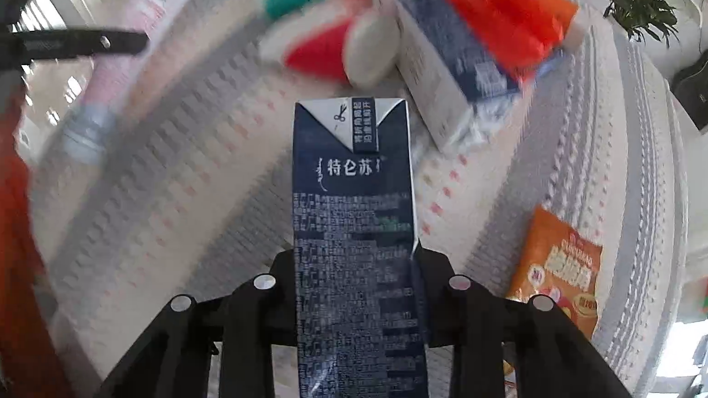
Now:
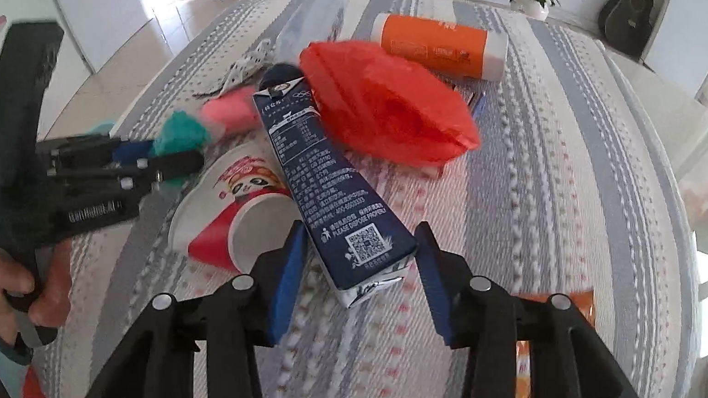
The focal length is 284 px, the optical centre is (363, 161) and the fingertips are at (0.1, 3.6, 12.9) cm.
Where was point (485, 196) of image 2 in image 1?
[539, 127]
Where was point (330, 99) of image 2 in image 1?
out of view
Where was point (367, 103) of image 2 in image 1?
[482, 1]
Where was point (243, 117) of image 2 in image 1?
out of view
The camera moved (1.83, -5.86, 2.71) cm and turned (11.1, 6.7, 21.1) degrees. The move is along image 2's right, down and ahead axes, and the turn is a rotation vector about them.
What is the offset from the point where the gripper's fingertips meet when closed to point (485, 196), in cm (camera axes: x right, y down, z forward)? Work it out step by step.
In image 1: (539, 127)
Lens distortion: too large to triangulate
Estimated depth ≈ 18.1 cm
Right of the camera ≈ 8.4 cm
Down from the camera ≈ 2.4 cm
From the fingertips = (right, down, depth) - fingertips = (8.4, 2.4, 18.1) - (0.1, 3.6, 12.9) = (8.3, -1.2, 5.2) cm
Between the fingers? no
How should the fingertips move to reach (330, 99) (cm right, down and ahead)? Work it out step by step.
In image 1: out of view, so can't triangulate
Estimated depth ≈ 15.5 cm
Right of the camera = (x - centre x) * depth / focal length = (330 - 363) * 15.5 / 284 = -1.8 cm
Down from the camera = (y - centre y) * depth / focal length = (99 - 161) * 15.5 / 284 = -3.4 cm
From the fingertips = (right, down, depth) - fingertips = (-1.8, -3.4, 15.5) - (0.1, 3.6, 12.9) = (-1.9, -7.0, 2.6) cm
Between the fingers? no
